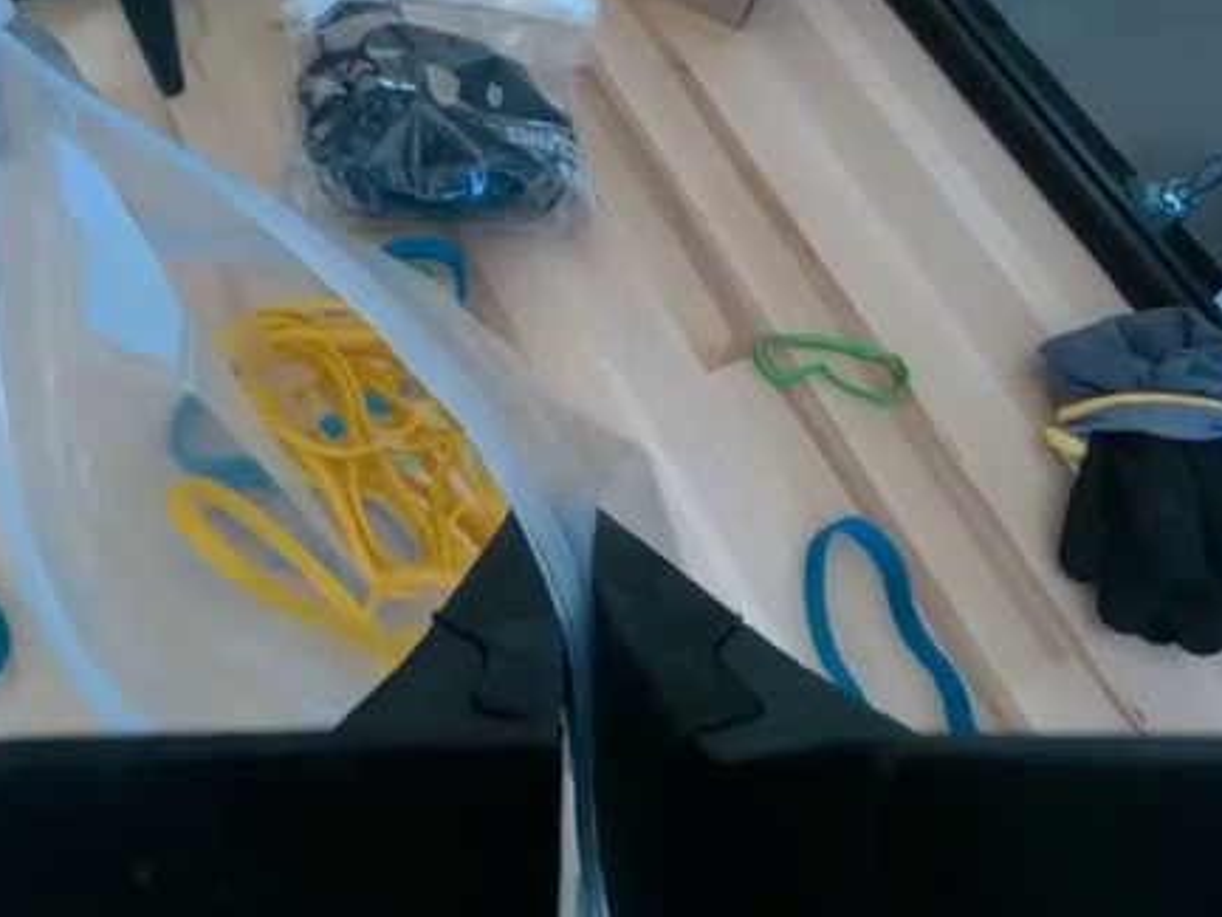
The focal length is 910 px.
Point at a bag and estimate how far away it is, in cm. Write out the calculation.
Location: (436, 57)
Endpoints: (293, 89), (572, 107)
Apparent size = √((572 − 293)² + (107 − 89)²) = 280 px
Actual size ≈ 13.1 cm
Depth = focal length × actual size / apparent size = 910 × 13.1 / 280 = 42.6 cm
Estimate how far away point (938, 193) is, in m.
0.479
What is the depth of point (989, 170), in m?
0.490
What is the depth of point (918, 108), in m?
0.502
